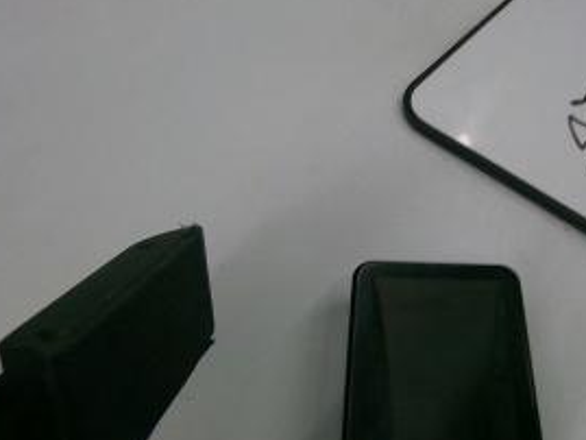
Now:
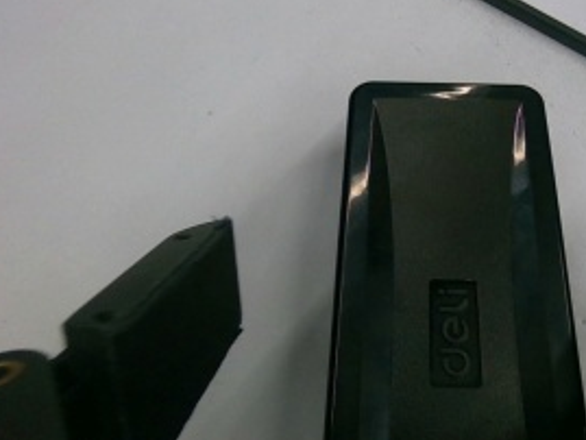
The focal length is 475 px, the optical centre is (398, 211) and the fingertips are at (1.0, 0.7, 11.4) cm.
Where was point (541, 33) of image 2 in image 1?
[517, 193]
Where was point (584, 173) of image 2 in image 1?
[557, 329]
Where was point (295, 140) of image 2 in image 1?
[299, 296]
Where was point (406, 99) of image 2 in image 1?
[403, 278]
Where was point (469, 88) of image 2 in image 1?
[457, 268]
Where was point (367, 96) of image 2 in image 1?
[369, 275]
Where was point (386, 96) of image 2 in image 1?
[386, 275]
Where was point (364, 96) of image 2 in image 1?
[367, 274]
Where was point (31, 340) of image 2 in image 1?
out of view
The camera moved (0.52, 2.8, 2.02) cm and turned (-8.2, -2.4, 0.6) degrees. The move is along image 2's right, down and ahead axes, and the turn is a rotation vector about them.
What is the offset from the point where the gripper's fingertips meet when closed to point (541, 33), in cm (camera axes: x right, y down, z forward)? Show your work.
Same point in image 1: (517, 193)
Lens distortion: small
Corrected for the turn = (517, 193) rotated by (8.2, 2.4, -0.6) degrees = (540, 122)
Disparity in y = 122 − 33 = 89 px
Pixels from centre = 122 − 211 = -89 px
Depth = (focal length × move down − pixels from centre × move ahead) ÷ disparity = (475 × 2.8 − (-89) × 2.02) ÷ 89 = (1330 − (-179.78)) ÷ 89 = 1509.78 ÷ 89 = 17.0 cm
Right of the camera = (x − centre x) × depth ÷ focal length = (541 − 398) × 17.0 ÷ 475 = 5.1 cm
Down from the camera = (y − centre y) × depth ÷ focal length = (33 − 211) × 17.0 ÷ 475 = -6.4 cm
From the fingertips = (right, down, depth) − fingertips = (5.1, -6.4, 17.0) − (1.0, 0.7, 11.4) = (4.1, -7.1, 5.6) cm
Would closing now pinch that exact spot? no
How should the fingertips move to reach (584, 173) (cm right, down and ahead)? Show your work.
Same point in image 1: (557, 329)
Lens distortion: small
Corrected for the turn = (557, 329) rotated by (8.2, 2.4, -0.6) degrees = (576, 258)
Disparity in y = 258 − 173 = 85 px
Pixels from centre = 258 − 211 = 47 px
Depth = (focal length × move down − pixels from centre × move ahead) ÷ disparity = (475 × 2.8 − 47 × 2.02) ÷ 85 = (1330 − 94.94) ÷ 85 = 1235.06 ÷ 85 = 14.5 cm
Right of the camera = (x − centre x) × depth ÷ focal length = (584 − 398) × 14.5 ÷ 475 = 5.7 cm
Down from the camera = (y − centre y) × depth ÷ focal length = (173 − 211) × 14.5 ÷ 475 = -1.2 cm
From the fingertips = (right, down, depth) − fingertips = (5.7, -1.2, 14.5) − (1.0, 0.7, 11.4) = (4.7, -1.9, 3.1) cm
Would closing now pinch that exact spot? no
